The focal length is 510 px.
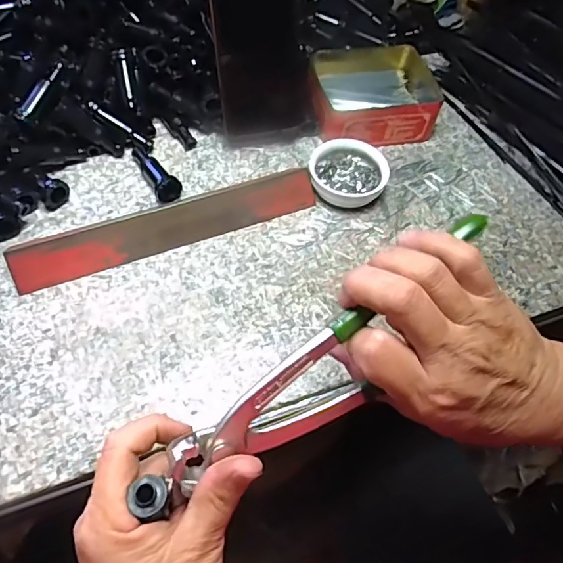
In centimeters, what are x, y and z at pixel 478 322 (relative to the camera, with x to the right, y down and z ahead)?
(9.2, 1.9, 23.8)

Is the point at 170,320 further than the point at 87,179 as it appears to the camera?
No

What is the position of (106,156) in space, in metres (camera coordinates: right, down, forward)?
(-0.168, -0.120, 0.483)

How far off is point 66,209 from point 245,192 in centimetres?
15.9

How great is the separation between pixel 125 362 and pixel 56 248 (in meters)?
0.11

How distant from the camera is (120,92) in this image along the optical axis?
460mm

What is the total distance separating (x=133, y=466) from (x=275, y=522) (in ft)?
2.29

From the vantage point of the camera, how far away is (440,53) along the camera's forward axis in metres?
0.60

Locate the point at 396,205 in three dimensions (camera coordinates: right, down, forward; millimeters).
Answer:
(109, -72, 478)

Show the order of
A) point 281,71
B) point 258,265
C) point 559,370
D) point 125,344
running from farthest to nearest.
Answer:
1. point 281,71
2. point 258,265
3. point 125,344
4. point 559,370

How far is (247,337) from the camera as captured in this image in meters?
0.39

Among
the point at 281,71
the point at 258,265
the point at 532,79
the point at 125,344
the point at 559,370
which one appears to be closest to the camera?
the point at 559,370

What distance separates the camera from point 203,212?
17.62 inches

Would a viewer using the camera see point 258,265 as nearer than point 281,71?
Yes

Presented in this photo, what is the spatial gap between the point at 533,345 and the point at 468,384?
0.163 ft

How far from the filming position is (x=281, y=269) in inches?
16.86

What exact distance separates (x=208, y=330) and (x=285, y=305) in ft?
0.21

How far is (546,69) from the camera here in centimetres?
52.4

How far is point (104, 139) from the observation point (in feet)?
1.54

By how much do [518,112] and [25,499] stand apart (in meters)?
0.55

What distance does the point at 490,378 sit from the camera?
24.2 centimetres

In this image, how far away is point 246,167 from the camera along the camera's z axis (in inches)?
19.27

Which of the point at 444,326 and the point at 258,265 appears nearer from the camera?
the point at 444,326
